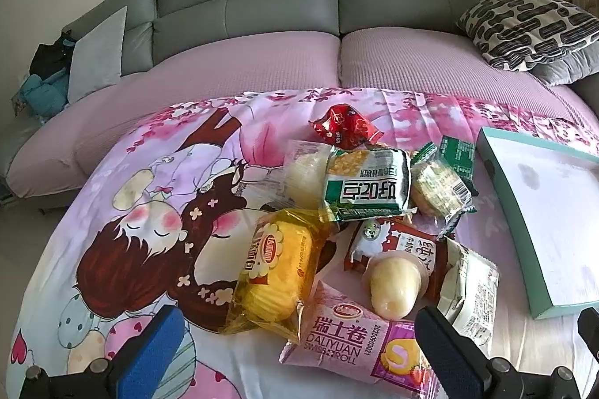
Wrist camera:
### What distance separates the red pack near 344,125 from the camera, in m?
0.275

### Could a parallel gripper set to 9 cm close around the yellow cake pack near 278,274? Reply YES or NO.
YES

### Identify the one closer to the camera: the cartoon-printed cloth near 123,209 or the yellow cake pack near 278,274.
yellow cake pack

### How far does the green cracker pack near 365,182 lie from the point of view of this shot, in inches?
7.7

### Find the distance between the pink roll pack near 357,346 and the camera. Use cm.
14.6

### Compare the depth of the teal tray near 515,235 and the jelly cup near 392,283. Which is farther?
teal tray

